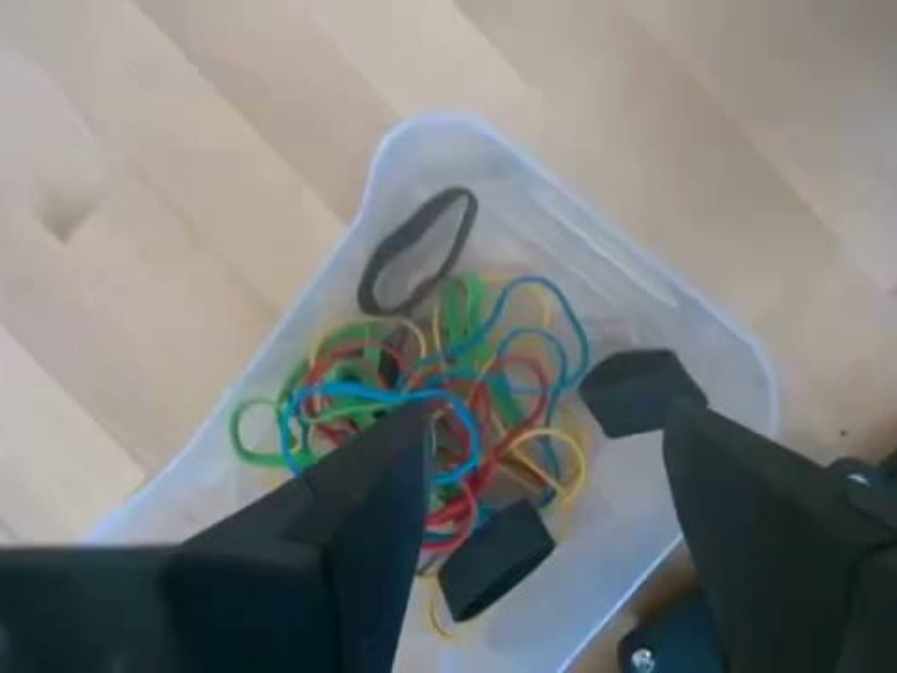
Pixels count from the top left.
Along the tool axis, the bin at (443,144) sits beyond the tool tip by 0.154 m.
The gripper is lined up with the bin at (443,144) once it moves 0.025 m to the left and 0.041 m up.
